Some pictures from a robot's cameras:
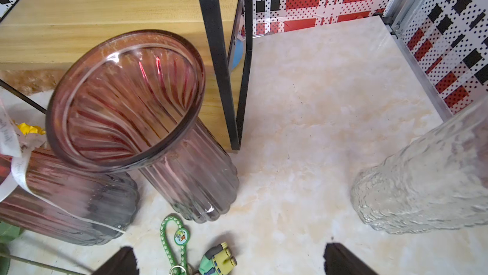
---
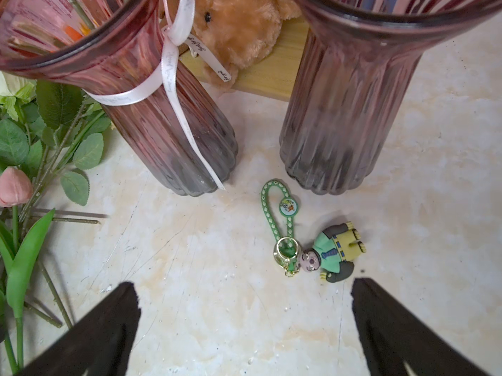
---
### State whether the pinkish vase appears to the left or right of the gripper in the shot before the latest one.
left

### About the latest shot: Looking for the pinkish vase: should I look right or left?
right

